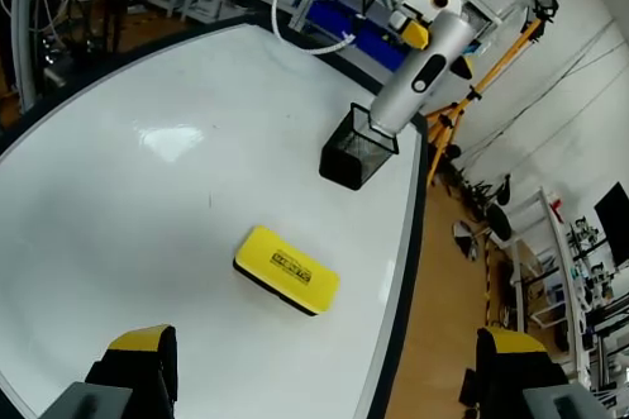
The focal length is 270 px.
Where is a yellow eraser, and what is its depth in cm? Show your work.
Pixel: (274, 263)
Edge pixels: (244, 243), (330, 301)
Size in pixels = sqrt((330 - 244)^2 + (301 - 243)^2) = 104 px
Actual size: about 10.7 cm
Distance = focal length * actual size / size in pixels = 270 * 10.7 / 104 = 27.8 cm
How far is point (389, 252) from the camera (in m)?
0.39
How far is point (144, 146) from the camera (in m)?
0.28
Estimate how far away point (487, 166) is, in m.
2.34
